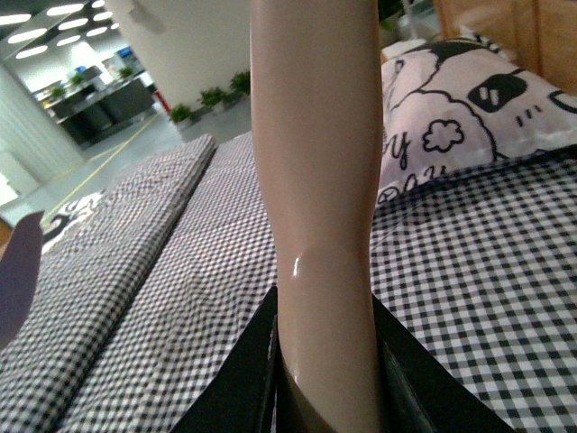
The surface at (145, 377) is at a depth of 67.5 centimetres.
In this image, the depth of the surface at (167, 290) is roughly 89.0 centimetres.
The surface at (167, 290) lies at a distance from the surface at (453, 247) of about 66.1 centimetres.
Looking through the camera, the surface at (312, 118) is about 9.3 centimetres away.
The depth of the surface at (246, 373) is 6.8 centimetres.
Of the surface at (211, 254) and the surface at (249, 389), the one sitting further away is the surface at (211, 254).
